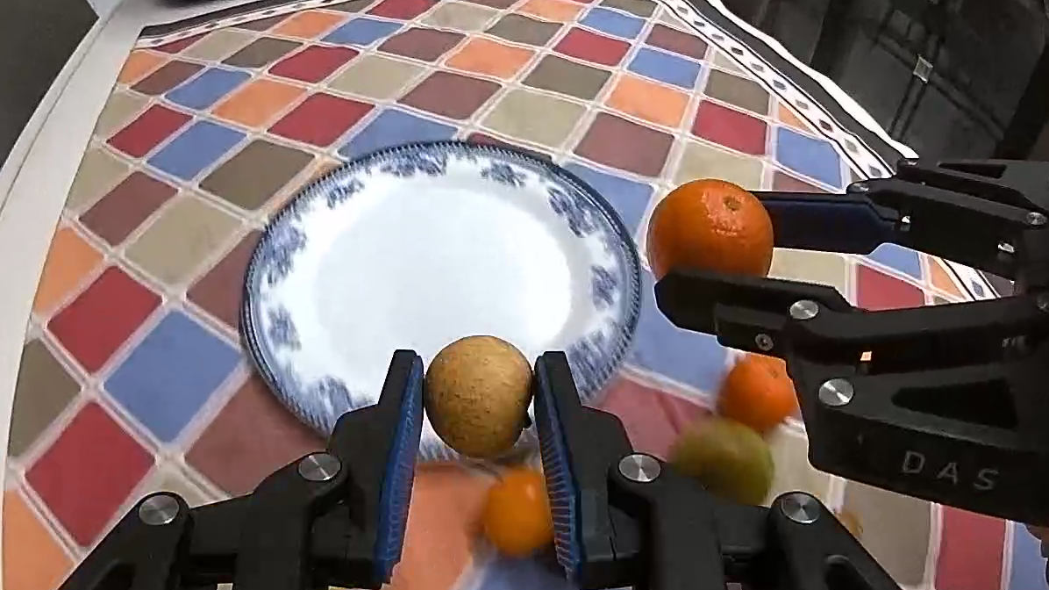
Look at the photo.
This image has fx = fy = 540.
**Question:** With x set to the yellow fruit @ x=481, y=377's center column, would img[:, :x] contain the orange @ x=710, y=226's center?
**Answer:** no

**Question:** Does a tool sliding straight from the yellow fruit @ x=481, y=377 to the orange @ x=710, y=226 move toward the image's left edge?
**Answer:** no

